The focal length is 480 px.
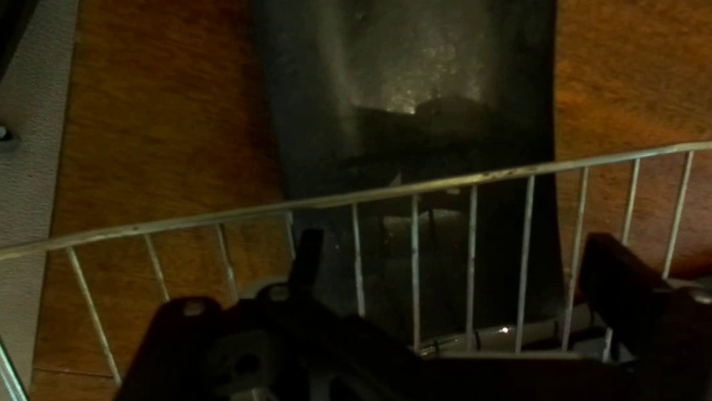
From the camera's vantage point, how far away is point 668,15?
190mm

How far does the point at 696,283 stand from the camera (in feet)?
0.761

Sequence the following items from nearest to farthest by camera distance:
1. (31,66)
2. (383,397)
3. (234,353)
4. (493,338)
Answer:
1. (383,397)
2. (234,353)
3. (493,338)
4. (31,66)

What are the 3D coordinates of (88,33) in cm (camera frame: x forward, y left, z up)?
(15.2, 8.5, 5.3)

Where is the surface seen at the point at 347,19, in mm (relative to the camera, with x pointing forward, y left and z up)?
(154, 3, 58)

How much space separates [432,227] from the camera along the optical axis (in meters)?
0.190

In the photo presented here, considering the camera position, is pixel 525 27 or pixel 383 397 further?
pixel 525 27

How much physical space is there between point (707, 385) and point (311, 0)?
138mm

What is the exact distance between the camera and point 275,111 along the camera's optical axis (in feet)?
0.528

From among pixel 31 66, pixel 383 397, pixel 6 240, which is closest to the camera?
pixel 383 397

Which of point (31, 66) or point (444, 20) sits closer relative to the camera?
point (444, 20)

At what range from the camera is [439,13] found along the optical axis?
0.520 ft

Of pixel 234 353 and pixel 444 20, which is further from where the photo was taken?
pixel 444 20

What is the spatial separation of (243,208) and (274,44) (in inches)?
2.49

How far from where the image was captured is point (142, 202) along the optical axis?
17.5 cm

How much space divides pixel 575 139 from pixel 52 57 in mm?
807

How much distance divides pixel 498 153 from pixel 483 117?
1.6cm

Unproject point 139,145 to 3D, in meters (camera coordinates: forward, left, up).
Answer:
(0.168, 0.075, 0.019)

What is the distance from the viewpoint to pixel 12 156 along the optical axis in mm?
776

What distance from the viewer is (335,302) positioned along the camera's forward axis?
0.196 m

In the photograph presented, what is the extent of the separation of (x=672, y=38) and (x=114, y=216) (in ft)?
0.753

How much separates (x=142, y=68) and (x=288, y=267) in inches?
3.59

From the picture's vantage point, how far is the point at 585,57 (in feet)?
0.621
